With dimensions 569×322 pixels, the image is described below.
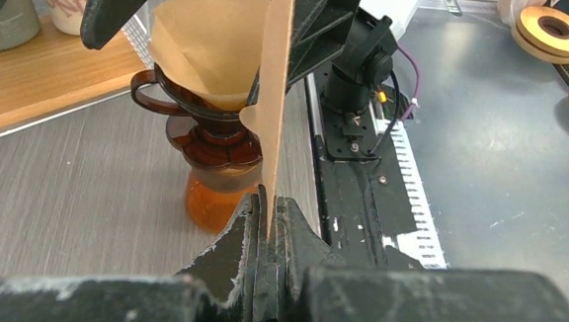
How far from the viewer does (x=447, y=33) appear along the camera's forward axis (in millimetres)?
746

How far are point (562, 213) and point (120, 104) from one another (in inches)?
23.09

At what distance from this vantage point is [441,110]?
2.060 feet

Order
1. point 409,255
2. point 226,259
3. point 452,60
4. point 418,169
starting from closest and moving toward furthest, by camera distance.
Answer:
point 226,259 < point 409,255 < point 418,169 < point 452,60

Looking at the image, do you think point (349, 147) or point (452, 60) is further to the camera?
point (452, 60)

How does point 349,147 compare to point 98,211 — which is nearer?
point 98,211

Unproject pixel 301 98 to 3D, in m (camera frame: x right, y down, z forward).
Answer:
(0.024, -0.089, 0.607)

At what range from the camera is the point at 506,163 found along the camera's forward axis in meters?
0.584

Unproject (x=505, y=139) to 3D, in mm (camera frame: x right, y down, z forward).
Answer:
(314, -30, 609)

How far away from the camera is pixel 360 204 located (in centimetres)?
51.1

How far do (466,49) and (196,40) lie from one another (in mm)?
569

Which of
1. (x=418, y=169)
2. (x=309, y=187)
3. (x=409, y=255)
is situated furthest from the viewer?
(x=418, y=169)

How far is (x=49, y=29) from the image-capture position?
23.47 inches

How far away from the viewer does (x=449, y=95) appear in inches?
25.59

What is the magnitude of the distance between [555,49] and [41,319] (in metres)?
0.833

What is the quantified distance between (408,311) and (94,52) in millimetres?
636

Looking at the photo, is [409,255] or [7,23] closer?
[409,255]

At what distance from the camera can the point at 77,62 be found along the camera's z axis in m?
0.568

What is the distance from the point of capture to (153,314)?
0.032 m

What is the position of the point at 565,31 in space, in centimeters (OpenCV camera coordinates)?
(48.3, -22.3, 72.9)

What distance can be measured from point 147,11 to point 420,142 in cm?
46.3

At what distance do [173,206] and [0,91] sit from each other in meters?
0.272

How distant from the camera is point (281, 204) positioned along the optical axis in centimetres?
12.7
